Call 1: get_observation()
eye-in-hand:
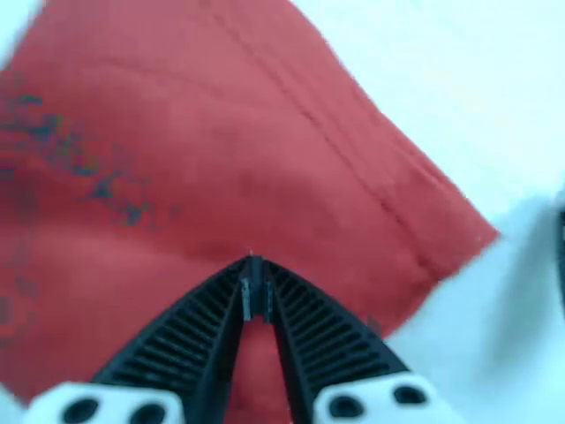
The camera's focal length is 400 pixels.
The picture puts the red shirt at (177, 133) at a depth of 152 mm.
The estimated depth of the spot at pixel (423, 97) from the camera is 162 mm.
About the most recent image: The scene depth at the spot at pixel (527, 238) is 172 mm.
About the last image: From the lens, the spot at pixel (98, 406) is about 74 mm away.
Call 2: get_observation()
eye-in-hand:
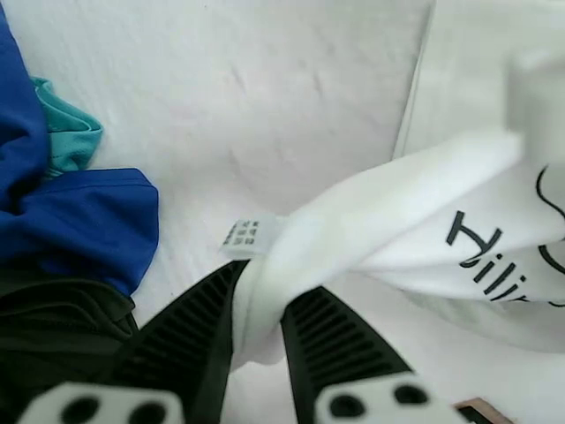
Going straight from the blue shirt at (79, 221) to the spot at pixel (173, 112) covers 73 mm.
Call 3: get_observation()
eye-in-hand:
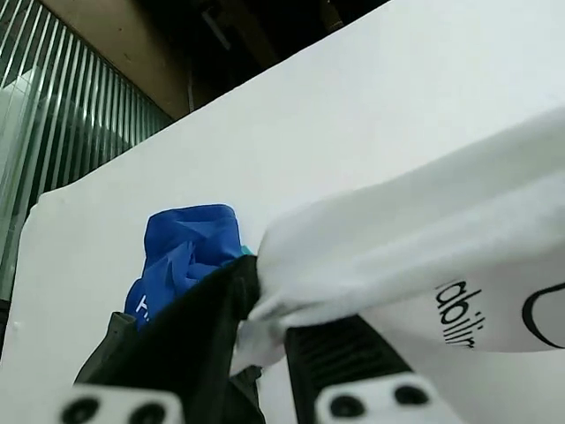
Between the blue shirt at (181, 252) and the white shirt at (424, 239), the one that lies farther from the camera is the blue shirt.
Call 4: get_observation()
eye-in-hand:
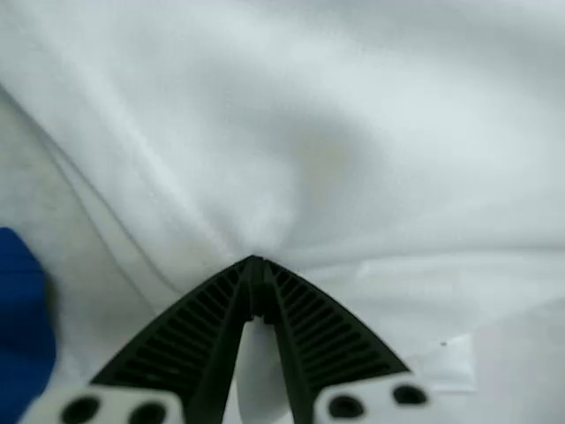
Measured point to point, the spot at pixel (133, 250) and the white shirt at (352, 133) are 72 mm apart.
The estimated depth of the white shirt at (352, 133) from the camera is 103 mm.
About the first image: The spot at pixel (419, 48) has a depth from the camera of 159 mm.
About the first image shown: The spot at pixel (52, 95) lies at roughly 154 mm from the camera.
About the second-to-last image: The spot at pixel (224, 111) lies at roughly 555 mm from the camera.
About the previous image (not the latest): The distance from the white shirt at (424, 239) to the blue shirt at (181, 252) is 316 mm.
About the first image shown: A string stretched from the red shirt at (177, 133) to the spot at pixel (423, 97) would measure 99 mm.
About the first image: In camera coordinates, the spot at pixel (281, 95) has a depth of 160 mm.
